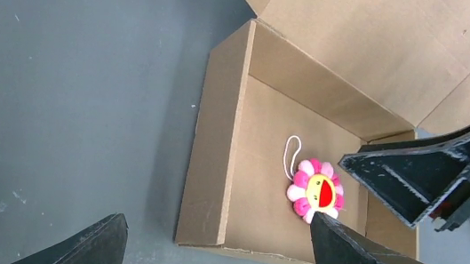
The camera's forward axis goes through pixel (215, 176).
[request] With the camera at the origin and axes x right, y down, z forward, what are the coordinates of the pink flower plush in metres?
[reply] (0.103, 0.013, 0.353)
